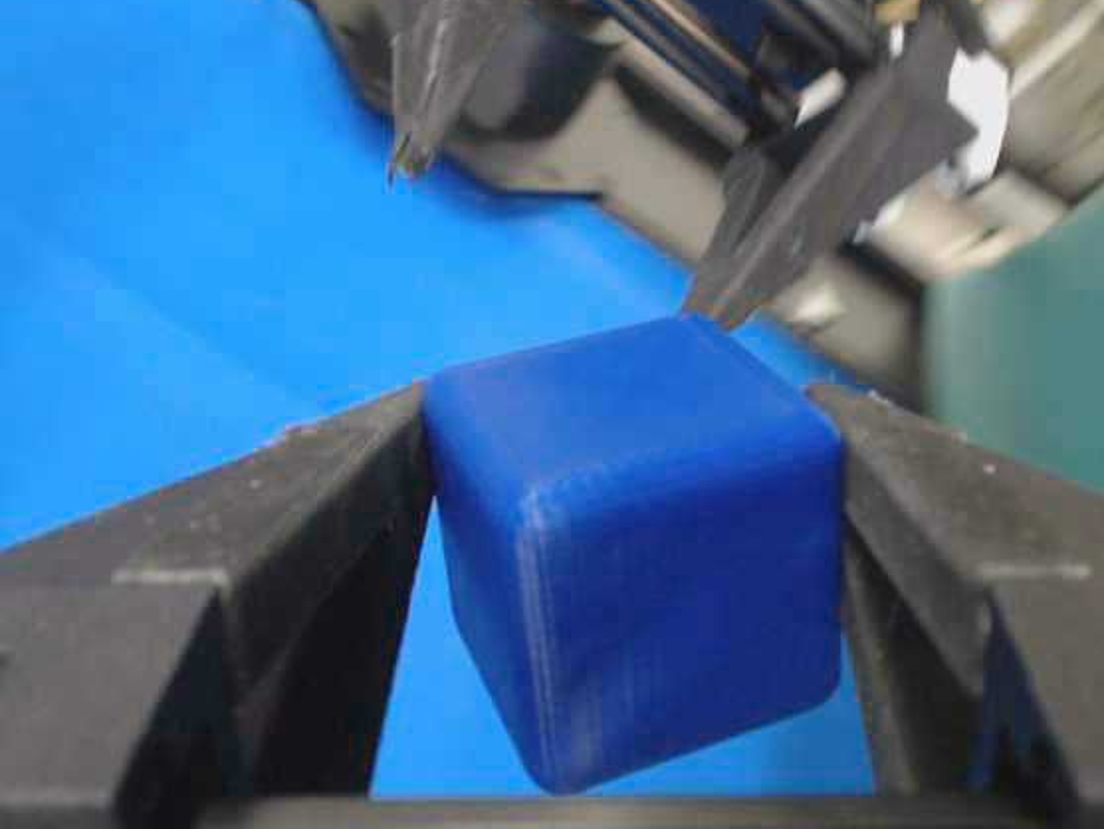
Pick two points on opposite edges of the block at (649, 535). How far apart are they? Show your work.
Real size: about 4.9 cm
Edges: (602, 333), (699, 746)
Apparent size = sqrt((699 - 602)^2 + (746 - 333)^2) = 424 px
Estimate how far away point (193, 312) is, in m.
0.53
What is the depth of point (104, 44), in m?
0.57
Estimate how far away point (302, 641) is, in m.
0.12
